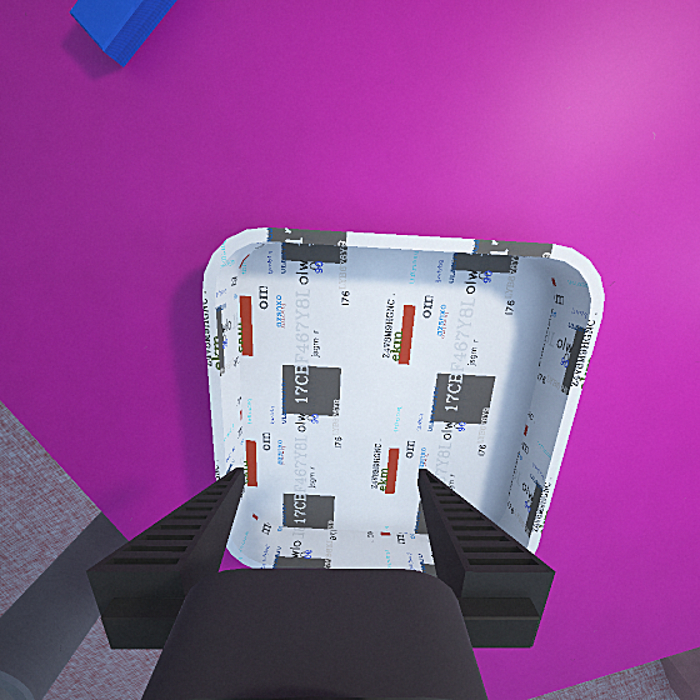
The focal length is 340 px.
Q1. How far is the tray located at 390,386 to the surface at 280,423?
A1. 88 millimeters

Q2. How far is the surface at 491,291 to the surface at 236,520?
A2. 248 millimeters

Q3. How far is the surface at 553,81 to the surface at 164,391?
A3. 322 millimeters

